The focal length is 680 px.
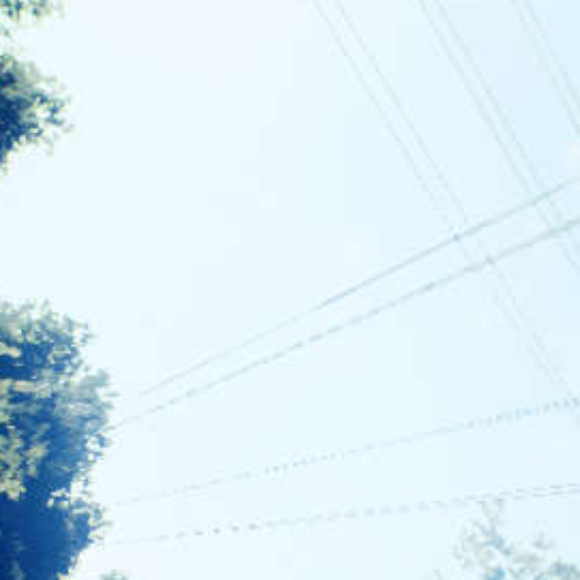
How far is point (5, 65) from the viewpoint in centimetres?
6023

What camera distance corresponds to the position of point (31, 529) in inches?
2444

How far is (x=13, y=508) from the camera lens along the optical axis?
62873 millimetres

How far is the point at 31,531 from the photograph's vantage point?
6133cm

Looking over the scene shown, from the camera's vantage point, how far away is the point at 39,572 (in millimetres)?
66592

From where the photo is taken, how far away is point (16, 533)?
5496 centimetres

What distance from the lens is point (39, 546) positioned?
6142cm
